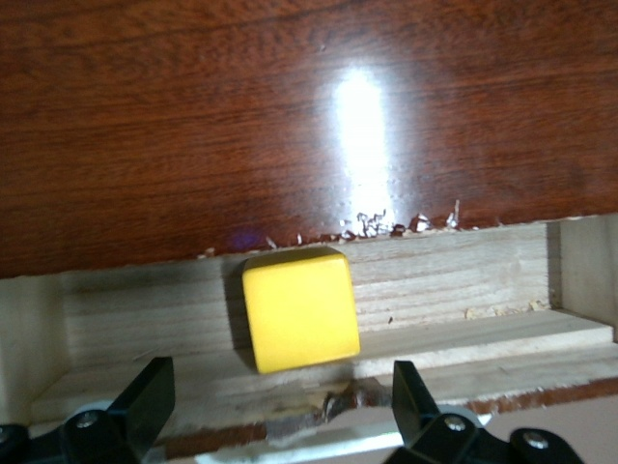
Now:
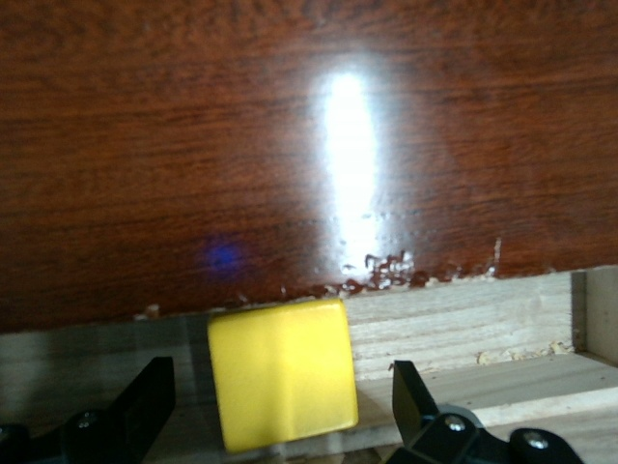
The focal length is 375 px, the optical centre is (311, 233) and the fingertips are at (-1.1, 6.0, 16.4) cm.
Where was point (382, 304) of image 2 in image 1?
[382, 267]
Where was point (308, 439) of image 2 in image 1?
[321, 365]
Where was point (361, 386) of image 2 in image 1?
[365, 335]
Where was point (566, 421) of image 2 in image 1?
[533, 357]
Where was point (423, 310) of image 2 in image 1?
[417, 273]
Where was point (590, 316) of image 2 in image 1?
[564, 277]
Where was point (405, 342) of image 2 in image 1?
[402, 300]
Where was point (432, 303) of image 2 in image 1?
[425, 266]
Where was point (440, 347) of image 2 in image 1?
[432, 304]
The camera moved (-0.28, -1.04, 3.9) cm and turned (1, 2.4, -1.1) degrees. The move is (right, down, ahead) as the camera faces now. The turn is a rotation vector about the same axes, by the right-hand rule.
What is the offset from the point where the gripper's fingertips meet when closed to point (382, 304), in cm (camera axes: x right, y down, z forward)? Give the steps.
In image 1: (382, 267)
Lens distortion: small
Without the rotation = (382, 267) rotated by (-1, -2.4, 1.1) degrees = (365, 275)
Disparity in y = 275 - 304 = -29 px
Pixels from centre = 275 - 233 = 42 px
Depth = (focal length × move down - pixels from centre × move ahead) / disparity = (375 × (-1.04) - 42 × 3.9) / (-29) = (-390 - 163.8) / (-29) = -553.8 / (-29) = 19.1 cm
Right of the camera = (x - centre x) × depth / focal length = (382 - 311) × 19.1 / 375 = 3.6 cm
Down from the camera = (y - centre y) × depth / focal length = (304 - 233) × 19.1 / 375 = 3.6 cm
From the fingertips = (right, down, depth) - fingertips = (3.6, 3.6, 19.1) - (-1.1, 6.0, 16.4) = (4.7, -2.4, 2.7) cm
Between the fingers? no
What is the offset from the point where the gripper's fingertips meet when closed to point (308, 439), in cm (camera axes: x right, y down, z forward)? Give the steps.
In image 1: (321, 365)
Lens distortion: small
Without the rotation = (321, 365) rotated by (-1, -2.4, 1.1) degrees = (303, 372)
Disparity in y = 372 - 439 = -67 px
Pixels from centre = 372 - 233 = 139 px
Depth = (focal length × move down - pixels from centre × move ahead) / disparity = (375 × (-1.04) - 139 × 3.9) / (-67) = (-390 - 542.1) / (-67) = -932.1 / (-67) = 13.9 cm
Right of the camera = (x - centre x) × depth / focal length = (308 - 311) × 13.9 / 375 = -0.1 cm
Down from the camera = (y - centre y) × depth / focal length = (439 - 233) × 13.9 / 375 = 7.6 cm
From the fingertips = (right, down, depth) - fingertips = (-0.1, 7.6, 13.9) - (-1.1, 6.0, 16.4) = (1.0, 1.6, -2.5) cm
Between the fingers? maybe
